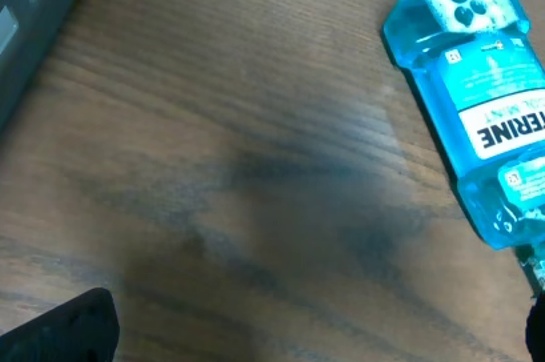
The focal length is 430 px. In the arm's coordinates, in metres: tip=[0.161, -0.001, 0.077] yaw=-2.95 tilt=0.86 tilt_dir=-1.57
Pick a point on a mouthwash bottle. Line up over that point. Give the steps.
Mouthwash bottle: at (533, 186)
Where the gripper would land: (265, 323)
Gap right in the picture ≈ 0.108 m
Gap up in the picture ≈ 0.057 m
Picture right, in the arm's axes = (cos(yaw), sin(yaw)) = (cos(-2.95), sin(-2.95)) = (-0.982, -0.190)
Picture up, in the arm's axes = (-sin(yaw), cos(yaw)) = (0.190, -0.982)
Move = gap right × picture right + gap up × picture up = 0.108 × (-0.982, -0.190) + 0.057 × (0.190, -0.982) = (-0.095, -0.076) m
Target = tip + move = (0.161, -0.001) + (-0.095, -0.076) = (0.066, -0.077) m
Distance to move = √((-0.095)² + (-0.076)²) = 0.122 m
Already lined up (within 0.02 m)? 0.122 ≥ 0.02, so no
